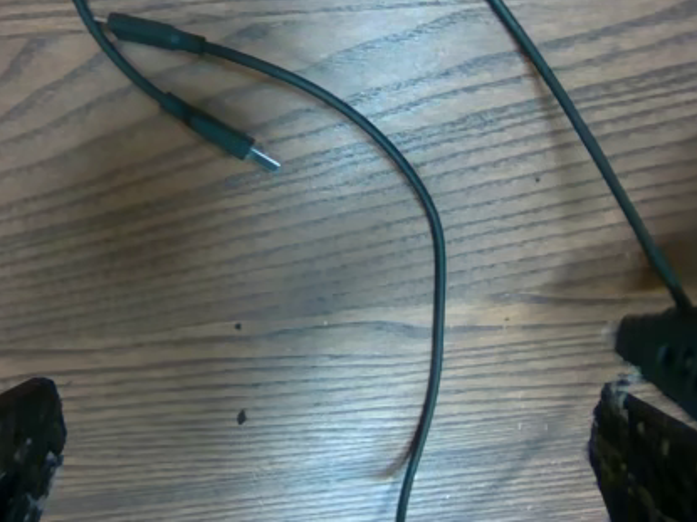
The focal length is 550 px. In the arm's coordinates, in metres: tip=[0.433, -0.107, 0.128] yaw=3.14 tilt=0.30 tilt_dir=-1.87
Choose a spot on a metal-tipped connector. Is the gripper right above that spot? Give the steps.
Metal-tipped connector: pixel (256, 155)
Going straight down, the gripper lands at: (302, 248)
Error right in the image ≈ -0.018 m
Error up in the image ≈ 0.038 m
Image right, in the arm's axes = (cos(yaw), sin(yaw)) = (cos(3.14), sin(3.14)) = (-1.000, 0.002)
Image up, in the arm's axes = (-sin(yaw), cos(yaw)) = (-0.002, -1.000)
Move = error right × image right + error up × image up = -0.018 × (-1.000, 0.002) + 0.038 × (-0.002, -1.000) = (0.018, -0.038) m
Target = tip + move = (0.433, -0.107) + (0.018, -0.038) = (0.451, -0.145) m
Distance to move = √(0.018² + (-0.038)²) = 0.042 m
Lined up (within 0.02 m)? 0.042 ≥ 0.02, so no
